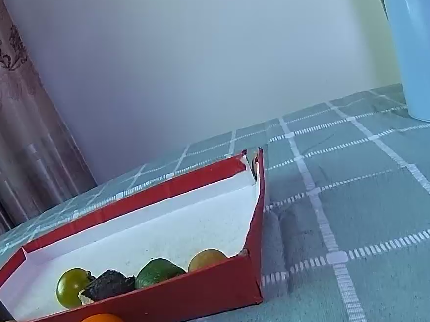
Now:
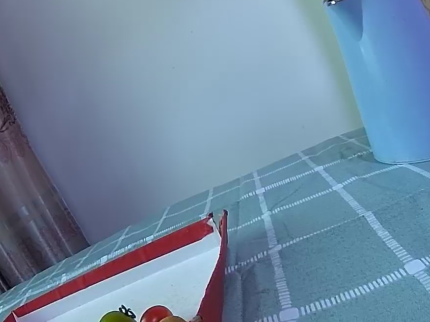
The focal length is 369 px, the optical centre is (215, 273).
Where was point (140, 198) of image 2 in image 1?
[152, 140]
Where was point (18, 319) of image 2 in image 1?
[28, 255]
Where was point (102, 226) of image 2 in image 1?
[111, 165]
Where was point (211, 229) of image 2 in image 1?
[243, 166]
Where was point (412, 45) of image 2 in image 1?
out of view
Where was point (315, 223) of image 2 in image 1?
[355, 170]
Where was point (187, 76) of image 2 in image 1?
[210, 20]
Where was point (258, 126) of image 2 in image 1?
[281, 75]
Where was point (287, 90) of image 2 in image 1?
[313, 42]
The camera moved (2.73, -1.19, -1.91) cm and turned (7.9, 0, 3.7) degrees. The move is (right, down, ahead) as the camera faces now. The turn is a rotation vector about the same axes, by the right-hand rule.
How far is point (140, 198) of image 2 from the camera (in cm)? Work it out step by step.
Same point in image 1: (152, 140)
Lens distortion: too large to triangulate
Depth ≈ 132.4 cm
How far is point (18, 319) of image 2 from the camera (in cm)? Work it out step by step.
Same point in image 1: (28, 255)
Lens distortion: too large to triangulate
Depth ≈ 45.8 cm
